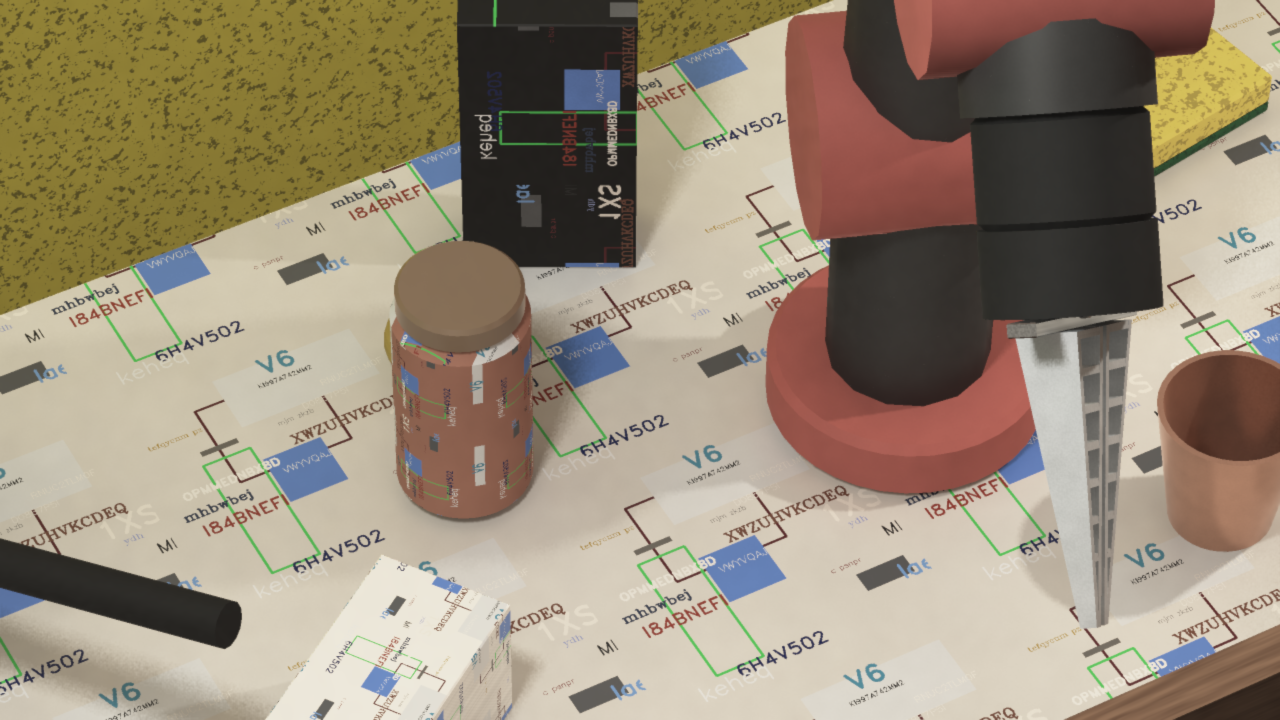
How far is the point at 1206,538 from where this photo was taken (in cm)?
235.4

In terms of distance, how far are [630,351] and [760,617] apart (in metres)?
0.182

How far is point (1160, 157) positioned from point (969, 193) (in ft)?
0.966

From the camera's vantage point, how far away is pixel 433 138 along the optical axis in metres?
3.076

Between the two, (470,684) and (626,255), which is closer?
(470,684)

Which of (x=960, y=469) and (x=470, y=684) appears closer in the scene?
(x=470, y=684)

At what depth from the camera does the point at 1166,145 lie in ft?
8.263

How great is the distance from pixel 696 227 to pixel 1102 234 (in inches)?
22.94

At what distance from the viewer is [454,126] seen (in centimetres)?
307.9

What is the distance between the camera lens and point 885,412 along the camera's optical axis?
2373 millimetres

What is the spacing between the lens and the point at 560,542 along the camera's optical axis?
7.750 ft

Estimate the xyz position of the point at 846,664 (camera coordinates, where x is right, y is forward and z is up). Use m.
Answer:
(0.097, 2.312, -0.143)

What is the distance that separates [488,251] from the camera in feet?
7.568

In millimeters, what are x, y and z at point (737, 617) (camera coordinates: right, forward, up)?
(46, 2331, -122)

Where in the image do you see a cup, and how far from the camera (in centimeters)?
(1221, 448), 238.2 centimeters

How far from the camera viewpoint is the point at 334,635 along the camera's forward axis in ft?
7.296

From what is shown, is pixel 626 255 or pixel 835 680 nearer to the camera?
pixel 835 680

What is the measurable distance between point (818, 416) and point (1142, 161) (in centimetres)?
44.3
